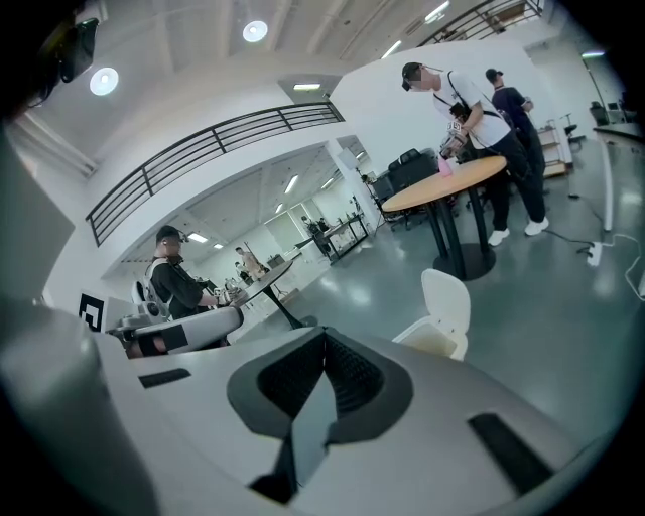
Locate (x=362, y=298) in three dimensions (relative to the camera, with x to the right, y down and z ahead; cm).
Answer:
(40.5, 46.0, 155.3)

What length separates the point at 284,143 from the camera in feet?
8.296

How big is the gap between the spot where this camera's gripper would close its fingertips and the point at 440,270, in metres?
1.479

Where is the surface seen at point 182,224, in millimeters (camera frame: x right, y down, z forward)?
(-3242, -717, 2730)

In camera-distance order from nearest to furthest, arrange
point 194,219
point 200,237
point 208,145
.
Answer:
point 208,145
point 194,219
point 200,237

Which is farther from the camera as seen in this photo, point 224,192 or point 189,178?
point 224,192

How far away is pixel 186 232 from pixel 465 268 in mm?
5343

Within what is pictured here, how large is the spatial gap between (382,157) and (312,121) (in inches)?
74.41

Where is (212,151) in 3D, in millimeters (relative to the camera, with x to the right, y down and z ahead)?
(-2043, -1898, 2093)

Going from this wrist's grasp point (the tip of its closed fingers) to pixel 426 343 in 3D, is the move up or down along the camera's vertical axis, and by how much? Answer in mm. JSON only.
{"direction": "down", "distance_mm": 274}

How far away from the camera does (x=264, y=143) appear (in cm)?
235.7

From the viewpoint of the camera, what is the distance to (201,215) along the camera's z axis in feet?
9.805

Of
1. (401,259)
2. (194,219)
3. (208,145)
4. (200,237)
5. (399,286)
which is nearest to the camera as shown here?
(399,286)

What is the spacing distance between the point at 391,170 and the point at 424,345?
9.557 ft

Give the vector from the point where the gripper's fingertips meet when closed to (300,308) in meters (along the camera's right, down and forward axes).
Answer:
(-0.330, 0.728, 2.033)

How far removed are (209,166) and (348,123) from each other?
3.353 meters

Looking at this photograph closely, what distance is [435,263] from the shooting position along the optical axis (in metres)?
1.275

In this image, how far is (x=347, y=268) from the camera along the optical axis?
2.474 m

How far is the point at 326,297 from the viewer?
79.64 inches

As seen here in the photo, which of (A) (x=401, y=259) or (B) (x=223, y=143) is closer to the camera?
(A) (x=401, y=259)

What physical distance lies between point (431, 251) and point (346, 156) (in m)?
2.167

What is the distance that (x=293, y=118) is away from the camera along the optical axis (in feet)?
9.018

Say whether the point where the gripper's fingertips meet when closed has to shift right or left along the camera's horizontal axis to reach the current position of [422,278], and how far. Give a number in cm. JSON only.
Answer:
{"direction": "right", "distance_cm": 33.8}

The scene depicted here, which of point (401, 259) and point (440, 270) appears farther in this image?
point (401, 259)

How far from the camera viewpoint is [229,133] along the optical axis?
7.230 feet

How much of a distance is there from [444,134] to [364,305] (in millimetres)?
3080

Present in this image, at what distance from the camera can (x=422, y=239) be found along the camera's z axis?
1.821 metres
